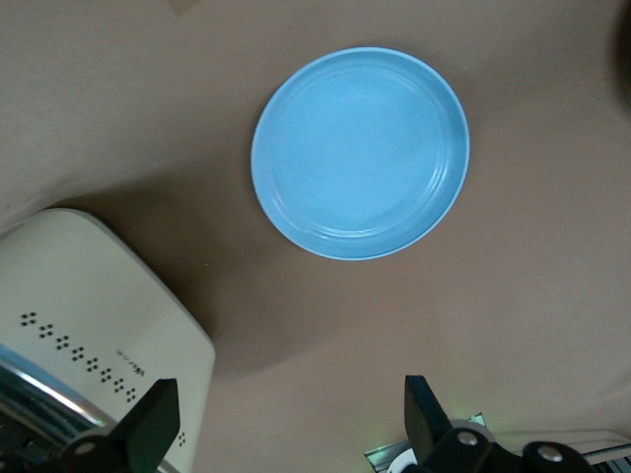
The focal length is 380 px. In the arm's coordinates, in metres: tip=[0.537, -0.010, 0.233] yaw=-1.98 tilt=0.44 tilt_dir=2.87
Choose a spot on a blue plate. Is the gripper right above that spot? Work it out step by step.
Blue plate: pixel (360, 145)
Going straight down, the gripper lands at: (290, 185)
Offset right in the picture ≈ 0.066 m
Offset up in the picture ≈ 0.035 m
Picture right, in the arm's axes = (cos(yaw), sin(yaw)) = (cos(-1.98), sin(-1.98)) = (-0.398, -0.917)
Picture up, in the arm's axes = (-sin(yaw), cos(yaw)) = (0.917, -0.398)
Move = offset right × picture right + offset up × picture up = 0.066 × (-0.398, -0.917) + 0.035 × (0.917, -0.398) = (0.006, -0.074) m
New position = tip + move = (0.537, -0.010) + (0.006, -0.074) = (0.543, -0.084) m
Distance to move = √(0.006² + (-0.074)²) = 0.074 m
Lined up (within 0.02 m)? 0.074 ≥ 0.02, so no
